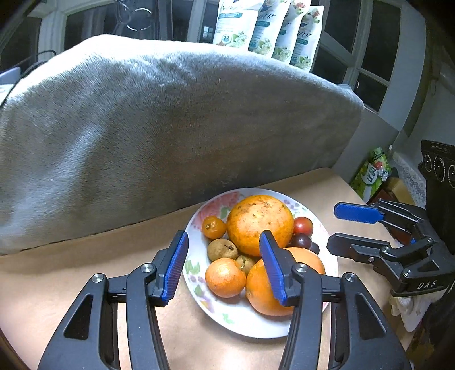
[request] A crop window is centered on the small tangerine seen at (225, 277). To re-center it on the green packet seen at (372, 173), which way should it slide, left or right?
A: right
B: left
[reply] A
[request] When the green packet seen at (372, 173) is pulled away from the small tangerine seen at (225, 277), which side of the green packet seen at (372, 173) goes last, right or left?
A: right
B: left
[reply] B
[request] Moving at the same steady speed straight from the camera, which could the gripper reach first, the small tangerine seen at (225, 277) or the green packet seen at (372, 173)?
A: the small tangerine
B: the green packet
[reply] A
